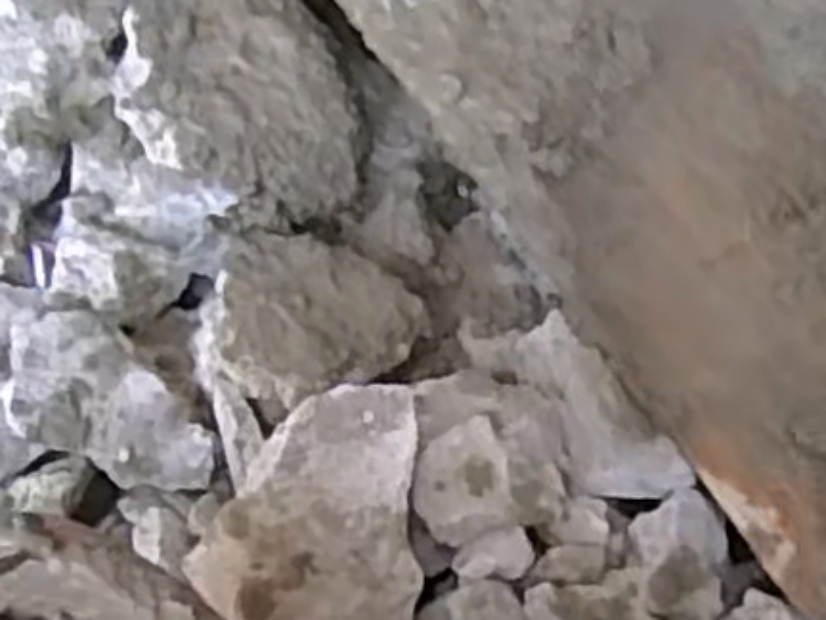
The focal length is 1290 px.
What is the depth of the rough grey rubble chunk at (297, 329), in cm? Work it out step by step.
Endpoints: (199, 329), (425, 329)
Physical span: about 10.9 cm
Span in the image = 425 - 199 = 226 px
Depth = focal length * physical span / span in the image = 1290 * 10.9 / 226 = 62.2 cm
